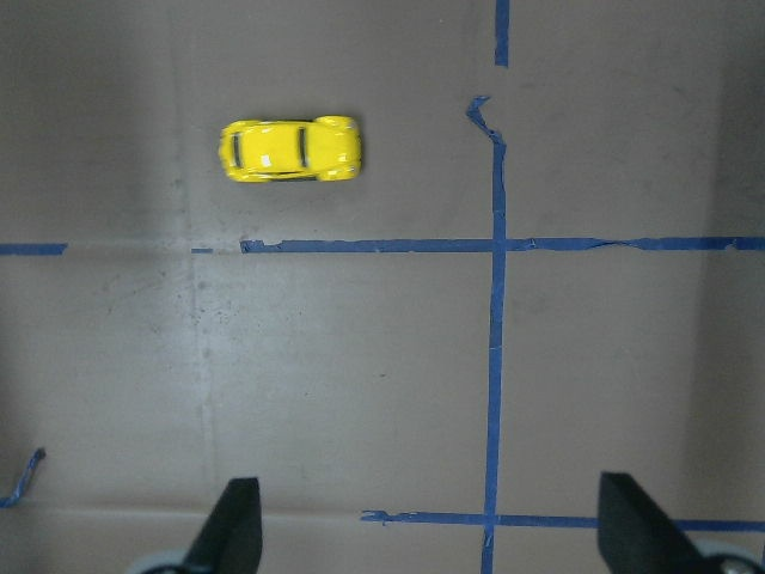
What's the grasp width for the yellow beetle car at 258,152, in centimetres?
4.4 centimetres
